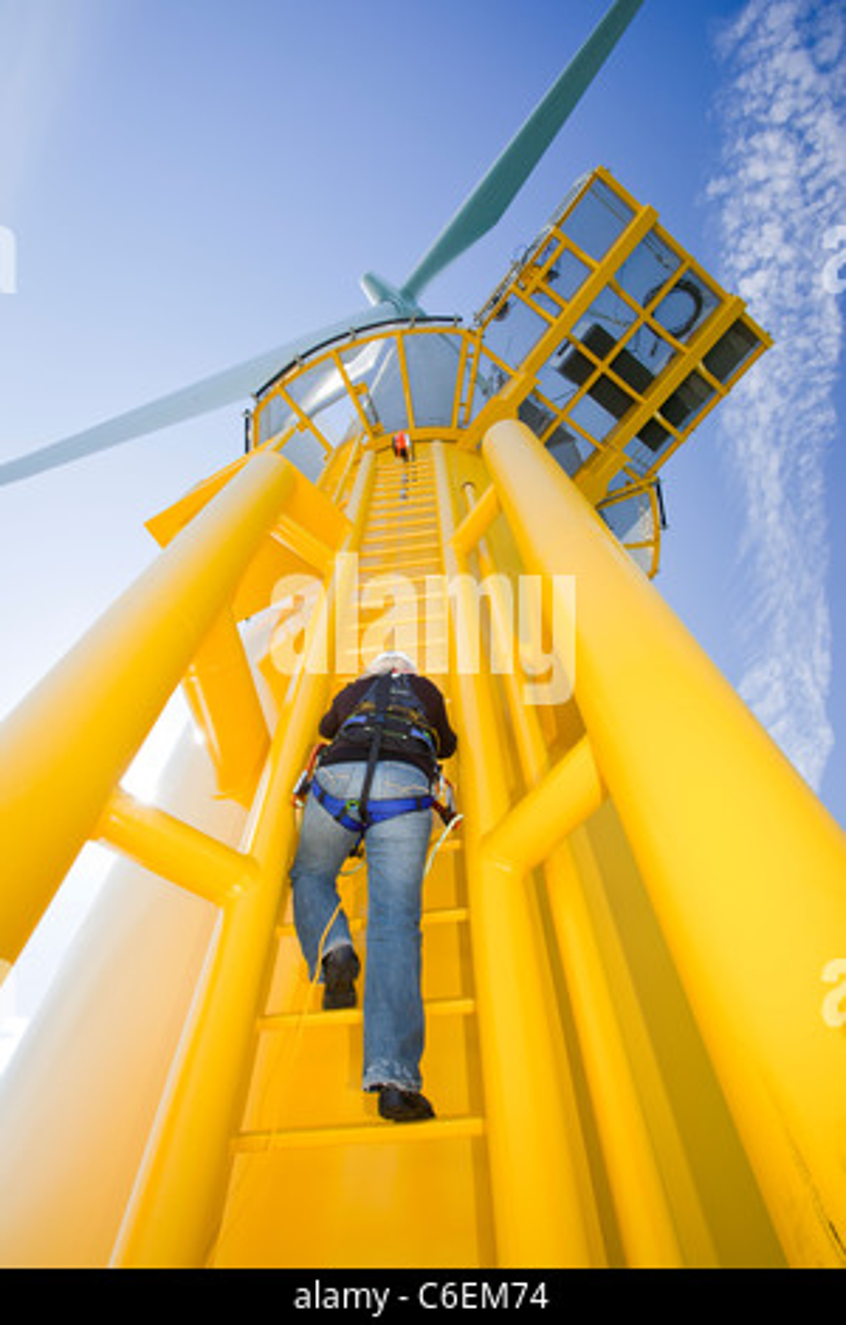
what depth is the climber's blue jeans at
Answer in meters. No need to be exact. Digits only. 2.3
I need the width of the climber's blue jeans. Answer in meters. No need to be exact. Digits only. 0.4
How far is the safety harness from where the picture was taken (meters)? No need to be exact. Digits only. 2.6
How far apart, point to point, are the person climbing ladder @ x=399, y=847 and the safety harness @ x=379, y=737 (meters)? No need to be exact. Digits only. 0.4
